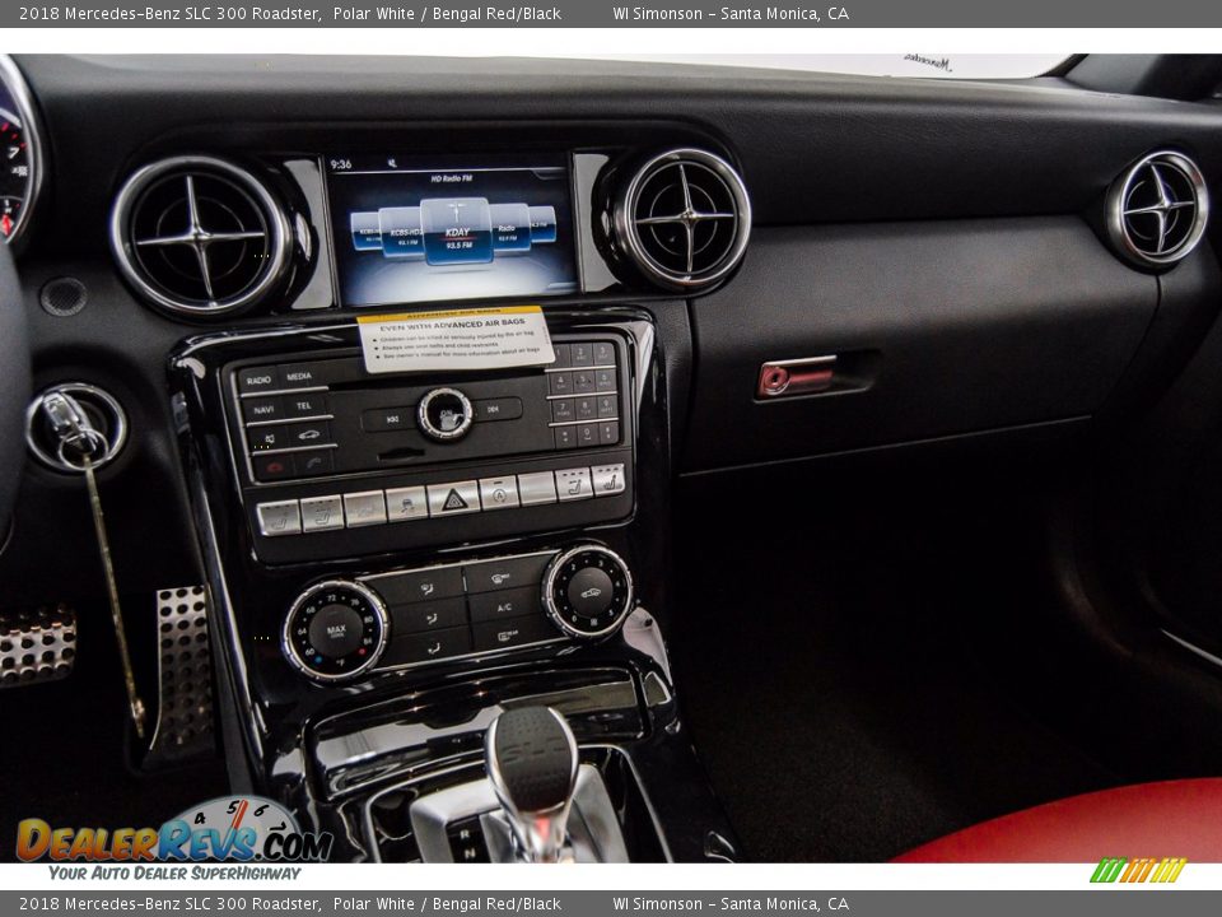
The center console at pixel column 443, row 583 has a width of 0.310 metres.
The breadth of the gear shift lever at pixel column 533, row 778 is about 0.042 metres.
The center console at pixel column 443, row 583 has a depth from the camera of 0.768 metres.
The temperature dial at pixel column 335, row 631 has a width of 0.057 metres.
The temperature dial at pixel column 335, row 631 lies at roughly 0.741 metres from the camera.
